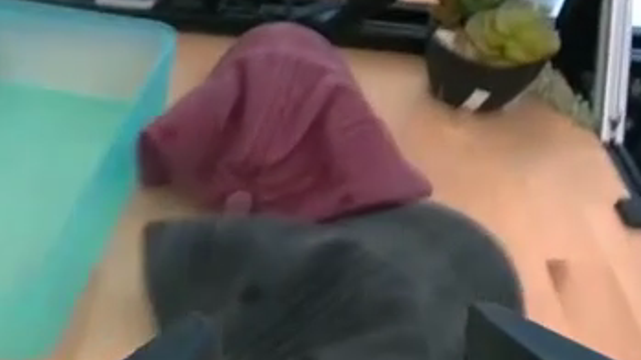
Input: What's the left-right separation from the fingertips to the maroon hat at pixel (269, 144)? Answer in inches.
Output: Left: 0.8 in.
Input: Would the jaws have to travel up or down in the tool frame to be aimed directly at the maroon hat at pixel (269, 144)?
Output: Down.
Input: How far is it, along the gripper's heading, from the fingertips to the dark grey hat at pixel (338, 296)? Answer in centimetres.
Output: 16.7 cm.
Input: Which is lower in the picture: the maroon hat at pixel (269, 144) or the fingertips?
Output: The fingertips.
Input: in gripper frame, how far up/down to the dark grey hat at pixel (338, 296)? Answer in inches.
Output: Down: 3.2 in.
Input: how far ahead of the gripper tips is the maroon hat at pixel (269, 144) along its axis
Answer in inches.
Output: 11.1 in.
